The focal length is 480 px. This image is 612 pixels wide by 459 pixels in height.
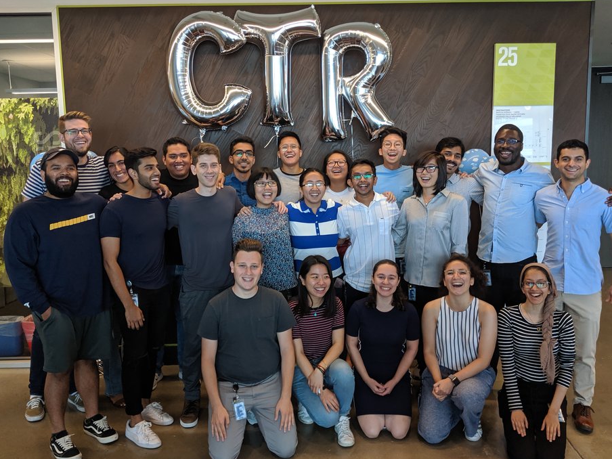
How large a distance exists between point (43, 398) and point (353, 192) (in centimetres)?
252

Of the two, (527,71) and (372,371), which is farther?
(527,71)

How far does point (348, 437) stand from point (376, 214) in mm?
1345

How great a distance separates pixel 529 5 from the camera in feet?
12.7

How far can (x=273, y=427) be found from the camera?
105 inches

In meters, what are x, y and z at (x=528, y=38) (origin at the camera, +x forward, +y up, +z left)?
(3.89, 1.56, -1.81)

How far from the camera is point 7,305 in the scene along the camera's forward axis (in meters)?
4.05

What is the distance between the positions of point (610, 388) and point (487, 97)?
238 centimetres

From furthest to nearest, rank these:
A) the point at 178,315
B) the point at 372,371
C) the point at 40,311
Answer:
the point at 178,315 > the point at 372,371 > the point at 40,311

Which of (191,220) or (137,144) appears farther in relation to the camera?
(137,144)

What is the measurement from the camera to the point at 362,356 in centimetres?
298

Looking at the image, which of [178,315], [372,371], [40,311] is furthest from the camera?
[178,315]

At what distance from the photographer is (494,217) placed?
3.22 meters

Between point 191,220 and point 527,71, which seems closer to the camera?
point 191,220

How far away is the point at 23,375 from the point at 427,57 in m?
4.20

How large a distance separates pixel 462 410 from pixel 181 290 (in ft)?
6.04

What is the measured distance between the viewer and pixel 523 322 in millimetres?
2712

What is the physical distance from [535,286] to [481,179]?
1.01 meters

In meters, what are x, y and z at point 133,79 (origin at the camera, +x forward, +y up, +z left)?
(3.91, 1.24, 1.43)

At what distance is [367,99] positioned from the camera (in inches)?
148

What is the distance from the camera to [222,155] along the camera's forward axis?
13.1ft

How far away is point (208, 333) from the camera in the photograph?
2.63m

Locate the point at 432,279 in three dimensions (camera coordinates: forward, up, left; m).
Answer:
(3.11, -0.33, -0.82)
